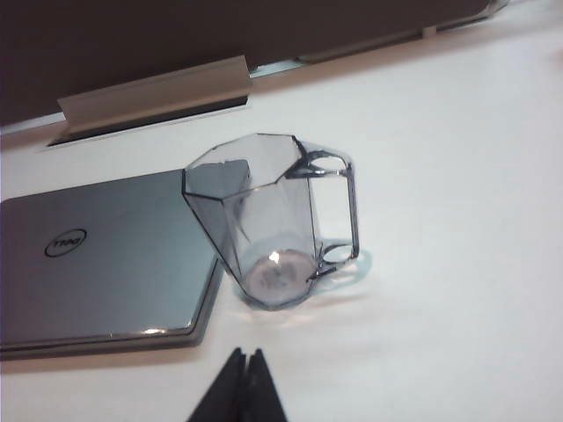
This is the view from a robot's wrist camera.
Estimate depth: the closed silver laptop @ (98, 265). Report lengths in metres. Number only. 0.340
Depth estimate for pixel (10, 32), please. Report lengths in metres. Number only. 0.700
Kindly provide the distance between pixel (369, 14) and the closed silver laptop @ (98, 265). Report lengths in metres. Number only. 0.589
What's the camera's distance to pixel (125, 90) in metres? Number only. 0.735
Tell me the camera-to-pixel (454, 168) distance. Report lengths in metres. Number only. 0.369
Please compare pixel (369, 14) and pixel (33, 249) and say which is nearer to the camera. pixel (33, 249)
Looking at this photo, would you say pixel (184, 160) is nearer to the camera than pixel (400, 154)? No
